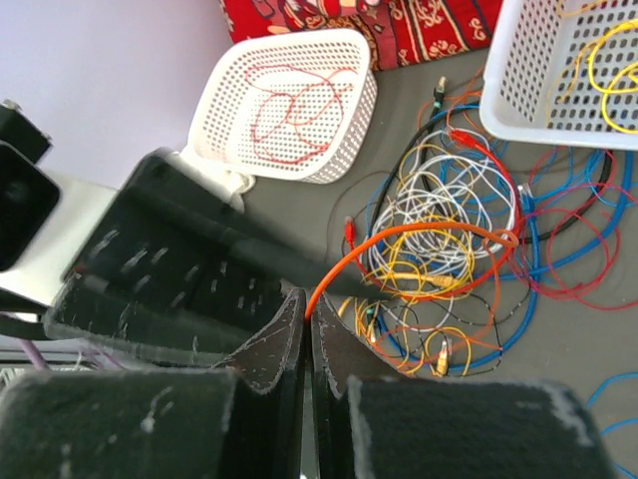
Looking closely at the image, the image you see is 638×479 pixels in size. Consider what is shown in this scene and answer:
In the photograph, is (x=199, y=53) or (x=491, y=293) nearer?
(x=491, y=293)

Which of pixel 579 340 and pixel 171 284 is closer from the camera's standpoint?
pixel 171 284

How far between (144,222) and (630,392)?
1.455 feet

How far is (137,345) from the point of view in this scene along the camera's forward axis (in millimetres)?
144

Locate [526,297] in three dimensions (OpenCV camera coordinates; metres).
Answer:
(0.231, 0.061, 0.431)

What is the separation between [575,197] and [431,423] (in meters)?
0.49

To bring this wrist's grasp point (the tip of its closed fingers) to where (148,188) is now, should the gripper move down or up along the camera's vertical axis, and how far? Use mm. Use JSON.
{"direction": "up", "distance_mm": 43}

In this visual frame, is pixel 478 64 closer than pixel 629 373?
No

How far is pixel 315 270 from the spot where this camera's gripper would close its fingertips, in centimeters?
1.3

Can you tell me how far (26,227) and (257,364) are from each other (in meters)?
0.14

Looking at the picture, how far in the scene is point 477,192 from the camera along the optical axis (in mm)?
488

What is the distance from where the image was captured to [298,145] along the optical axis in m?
0.68

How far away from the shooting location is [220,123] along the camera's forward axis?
2.527 ft

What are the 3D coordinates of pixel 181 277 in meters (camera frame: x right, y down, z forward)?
(-0.057, 0.015, 0.162)

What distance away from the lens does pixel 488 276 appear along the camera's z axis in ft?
1.47

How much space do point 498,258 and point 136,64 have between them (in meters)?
0.70

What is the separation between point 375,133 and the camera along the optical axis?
60.3 cm

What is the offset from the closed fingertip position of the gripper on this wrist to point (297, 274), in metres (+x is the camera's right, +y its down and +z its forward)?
(-0.005, -0.007, 0.009)

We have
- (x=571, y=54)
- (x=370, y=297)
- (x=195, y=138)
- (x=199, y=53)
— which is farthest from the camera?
(x=199, y=53)

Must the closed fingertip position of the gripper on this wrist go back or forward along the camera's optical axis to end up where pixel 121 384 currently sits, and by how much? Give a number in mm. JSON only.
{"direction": "back", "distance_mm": 116}

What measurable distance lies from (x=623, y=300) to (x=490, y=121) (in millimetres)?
222

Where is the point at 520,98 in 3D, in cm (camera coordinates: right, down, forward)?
(22.6, -16.1, 43.2)

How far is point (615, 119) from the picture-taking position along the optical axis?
0.41 meters

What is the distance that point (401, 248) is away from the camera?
525 millimetres

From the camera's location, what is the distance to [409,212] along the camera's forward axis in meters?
0.53

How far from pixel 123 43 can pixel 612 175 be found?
767mm

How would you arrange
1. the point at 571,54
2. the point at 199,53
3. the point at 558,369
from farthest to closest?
the point at 199,53, the point at 571,54, the point at 558,369
